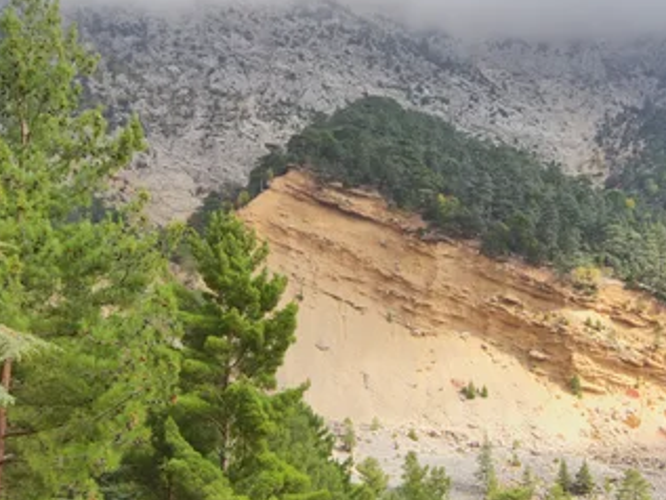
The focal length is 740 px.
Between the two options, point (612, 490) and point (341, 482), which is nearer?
point (341, 482)

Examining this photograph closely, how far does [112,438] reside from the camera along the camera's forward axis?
922 centimetres

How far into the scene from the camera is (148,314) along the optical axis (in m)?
10.0

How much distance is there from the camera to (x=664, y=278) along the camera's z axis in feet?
181

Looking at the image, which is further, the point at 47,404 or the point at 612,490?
the point at 612,490

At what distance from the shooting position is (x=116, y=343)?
364 inches

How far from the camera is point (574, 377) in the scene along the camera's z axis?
177ft

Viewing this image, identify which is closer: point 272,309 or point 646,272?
point 272,309

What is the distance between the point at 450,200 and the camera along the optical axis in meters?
59.8

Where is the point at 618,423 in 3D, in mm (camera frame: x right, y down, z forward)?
(20531, 12473, 51375)

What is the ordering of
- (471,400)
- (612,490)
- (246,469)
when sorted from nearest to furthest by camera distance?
(246,469) → (612,490) → (471,400)

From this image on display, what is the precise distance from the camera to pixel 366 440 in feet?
157

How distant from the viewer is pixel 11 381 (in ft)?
28.4

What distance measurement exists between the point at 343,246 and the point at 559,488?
28.7 m

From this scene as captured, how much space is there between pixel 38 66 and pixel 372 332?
4895 cm

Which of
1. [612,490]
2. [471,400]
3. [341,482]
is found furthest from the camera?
[471,400]

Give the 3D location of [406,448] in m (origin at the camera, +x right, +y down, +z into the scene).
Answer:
(4.83, 12.89, 47.82)

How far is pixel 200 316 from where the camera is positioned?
12.9 meters

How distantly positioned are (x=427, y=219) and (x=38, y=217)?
53.0 metres

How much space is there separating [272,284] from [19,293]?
558 cm

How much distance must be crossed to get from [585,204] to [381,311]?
21207 mm

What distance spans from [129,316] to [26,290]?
4.48 ft

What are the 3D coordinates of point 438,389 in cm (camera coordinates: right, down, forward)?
(783, 1034, 5427)
